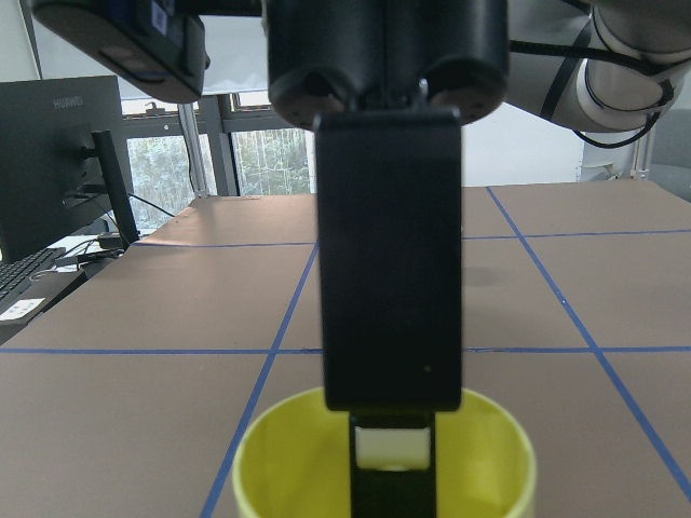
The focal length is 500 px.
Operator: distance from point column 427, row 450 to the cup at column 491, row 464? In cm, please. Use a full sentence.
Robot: Taking depth into account, point column 427, row 450 and the cup at column 491, row 464 are 1.7cm apart.
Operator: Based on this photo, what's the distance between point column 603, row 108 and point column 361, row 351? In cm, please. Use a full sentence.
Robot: The distance from point column 603, row 108 to point column 361, row 351 is 35.5cm.
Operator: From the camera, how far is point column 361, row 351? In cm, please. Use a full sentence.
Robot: In camera coordinates, point column 361, row 351 has a depth of 10.8cm.
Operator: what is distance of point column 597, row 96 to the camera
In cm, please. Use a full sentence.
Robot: In camera coordinates, point column 597, row 96 has a depth of 36.8cm.
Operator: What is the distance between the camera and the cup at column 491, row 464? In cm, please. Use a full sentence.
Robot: Seen from the camera, the cup at column 491, row 464 lies at a depth of 13.5cm.
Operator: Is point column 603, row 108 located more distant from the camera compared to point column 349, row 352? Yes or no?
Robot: yes
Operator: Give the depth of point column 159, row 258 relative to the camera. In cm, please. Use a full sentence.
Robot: The camera sees point column 159, row 258 at a depth of 99.1cm.
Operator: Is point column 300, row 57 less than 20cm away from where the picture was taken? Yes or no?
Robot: yes
